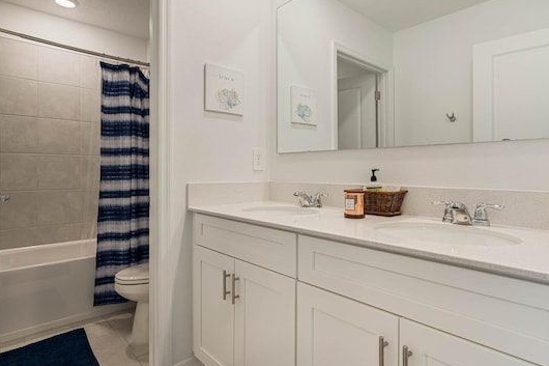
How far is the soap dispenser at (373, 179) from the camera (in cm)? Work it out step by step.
Edge pixels: (374, 168), (374, 191)
Actual size ≈ 10.2 cm
Apparent size = 191 - 168 = 23 px
Focal length ≈ 320 px
Depth = focal length × actual size / apparent size = 320 × 10.2 / 23 = 141.9 cm
